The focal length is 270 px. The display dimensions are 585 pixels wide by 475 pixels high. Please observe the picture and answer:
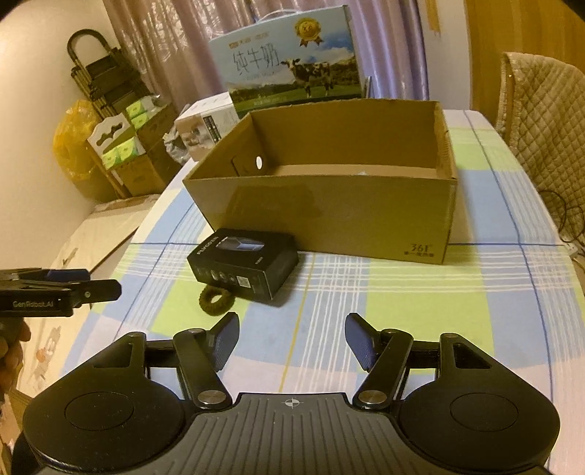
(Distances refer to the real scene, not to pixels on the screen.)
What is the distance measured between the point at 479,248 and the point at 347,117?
0.29m

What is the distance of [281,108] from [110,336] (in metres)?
0.48

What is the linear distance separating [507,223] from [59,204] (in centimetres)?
201.2

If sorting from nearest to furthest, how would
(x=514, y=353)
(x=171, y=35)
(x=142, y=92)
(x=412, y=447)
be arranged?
(x=412, y=447) < (x=514, y=353) < (x=171, y=35) < (x=142, y=92)

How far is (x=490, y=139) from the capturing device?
1.439 feet

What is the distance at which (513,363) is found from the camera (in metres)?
0.20

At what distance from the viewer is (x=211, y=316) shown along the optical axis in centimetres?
34.8

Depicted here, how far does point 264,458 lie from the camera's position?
40mm

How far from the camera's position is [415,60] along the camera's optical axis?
1046 mm

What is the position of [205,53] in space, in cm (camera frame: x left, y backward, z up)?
(53.7, -130.3, 124.1)

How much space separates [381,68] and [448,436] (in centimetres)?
156.2

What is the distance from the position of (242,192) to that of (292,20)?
1.128 feet

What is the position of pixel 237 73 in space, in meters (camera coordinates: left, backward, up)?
(0.109, -0.461, 0.363)

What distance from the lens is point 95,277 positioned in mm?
783

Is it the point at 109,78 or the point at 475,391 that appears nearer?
the point at 475,391

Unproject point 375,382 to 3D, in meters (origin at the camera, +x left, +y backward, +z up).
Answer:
(-0.022, -0.064, -0.034)

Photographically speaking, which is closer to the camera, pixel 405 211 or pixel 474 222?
pixel 405 211

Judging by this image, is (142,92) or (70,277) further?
(142,92)

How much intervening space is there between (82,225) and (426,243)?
73.74 inches

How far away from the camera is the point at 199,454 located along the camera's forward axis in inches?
1.52

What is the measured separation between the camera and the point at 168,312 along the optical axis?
37.2 cm

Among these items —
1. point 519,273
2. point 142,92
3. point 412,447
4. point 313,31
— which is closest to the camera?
point 412,447

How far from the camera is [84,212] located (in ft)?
4.65
